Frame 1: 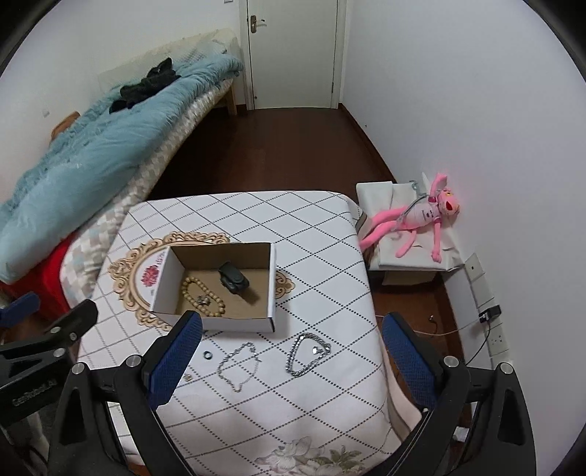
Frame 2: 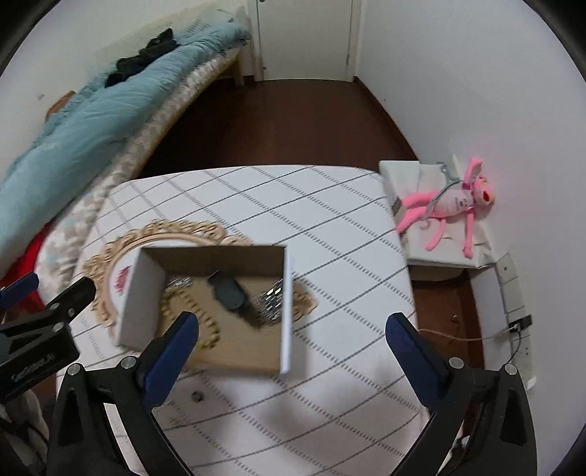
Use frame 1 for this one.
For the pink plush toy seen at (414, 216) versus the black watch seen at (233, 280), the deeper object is the pink plush toy.
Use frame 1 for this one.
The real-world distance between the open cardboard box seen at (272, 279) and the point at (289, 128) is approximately 173 cm.
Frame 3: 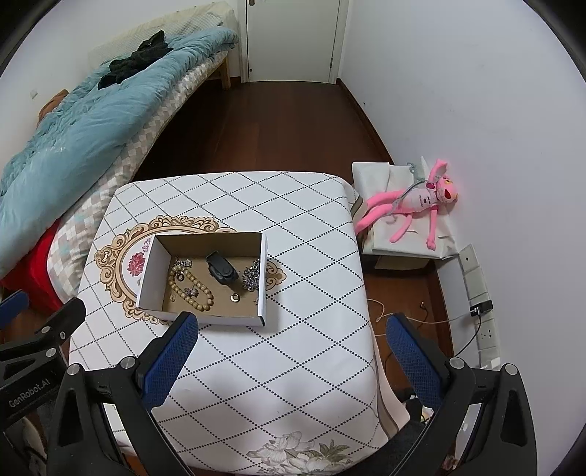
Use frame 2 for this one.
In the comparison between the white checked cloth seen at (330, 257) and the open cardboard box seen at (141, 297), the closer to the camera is the open cardboard box.
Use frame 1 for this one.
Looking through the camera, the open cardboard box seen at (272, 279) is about 30 cm away.
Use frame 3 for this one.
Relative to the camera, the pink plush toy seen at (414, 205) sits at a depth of 73 cm.
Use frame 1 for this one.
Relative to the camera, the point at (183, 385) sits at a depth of 26 cm.
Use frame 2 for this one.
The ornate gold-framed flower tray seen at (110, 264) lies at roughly 29 cm from the camera.
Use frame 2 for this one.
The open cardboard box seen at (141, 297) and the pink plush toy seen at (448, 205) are 79 cm apart.
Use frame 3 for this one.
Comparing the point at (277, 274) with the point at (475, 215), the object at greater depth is the point at (475, 215).
